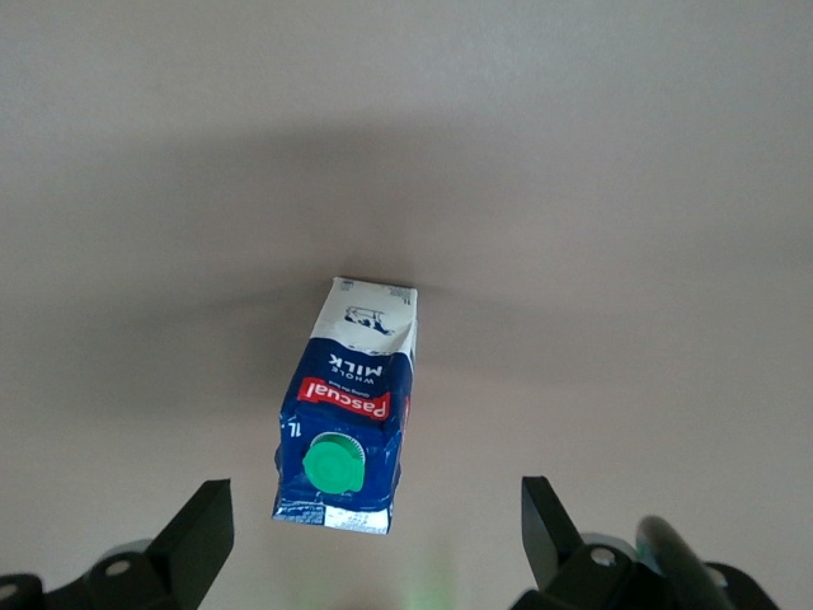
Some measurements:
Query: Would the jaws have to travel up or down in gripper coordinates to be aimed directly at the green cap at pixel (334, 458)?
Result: down
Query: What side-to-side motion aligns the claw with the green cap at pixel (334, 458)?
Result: left: 1.1 in
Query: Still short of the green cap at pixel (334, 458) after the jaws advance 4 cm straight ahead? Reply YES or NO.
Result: YES
